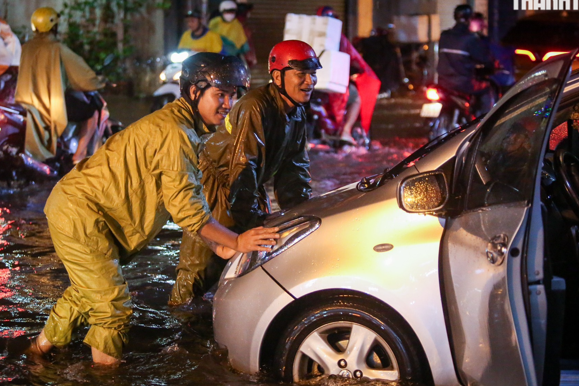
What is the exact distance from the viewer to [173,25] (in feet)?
50.9

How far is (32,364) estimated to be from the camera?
393 cm

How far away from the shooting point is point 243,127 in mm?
4416

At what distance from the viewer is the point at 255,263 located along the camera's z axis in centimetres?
350

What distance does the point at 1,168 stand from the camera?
8.55 m

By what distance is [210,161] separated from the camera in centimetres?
479

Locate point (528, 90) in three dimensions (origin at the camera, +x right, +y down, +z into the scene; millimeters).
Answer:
(905, -390, 3000)

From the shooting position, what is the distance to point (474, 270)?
2.95 m

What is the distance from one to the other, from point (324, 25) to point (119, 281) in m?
7.61

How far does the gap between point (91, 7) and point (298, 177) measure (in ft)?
35.8

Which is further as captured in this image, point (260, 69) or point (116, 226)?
point (260, 69)

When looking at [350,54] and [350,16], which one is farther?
[350,16]

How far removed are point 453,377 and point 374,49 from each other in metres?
13.8

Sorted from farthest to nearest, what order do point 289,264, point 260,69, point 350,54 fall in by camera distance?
point 260,69, point 350,54, point 289,264

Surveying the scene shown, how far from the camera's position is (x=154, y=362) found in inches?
157

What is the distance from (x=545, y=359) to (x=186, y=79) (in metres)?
2.05

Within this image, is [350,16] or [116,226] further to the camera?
[350,16]

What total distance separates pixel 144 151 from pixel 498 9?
2223cm

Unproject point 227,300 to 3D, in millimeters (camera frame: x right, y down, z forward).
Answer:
(-279, 483, 3547)

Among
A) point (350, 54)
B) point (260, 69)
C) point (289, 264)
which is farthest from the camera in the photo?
point (260, 69)

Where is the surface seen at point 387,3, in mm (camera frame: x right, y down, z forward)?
(2633, -5070, 21227)

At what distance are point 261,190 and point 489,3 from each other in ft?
64.4

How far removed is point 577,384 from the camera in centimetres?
312
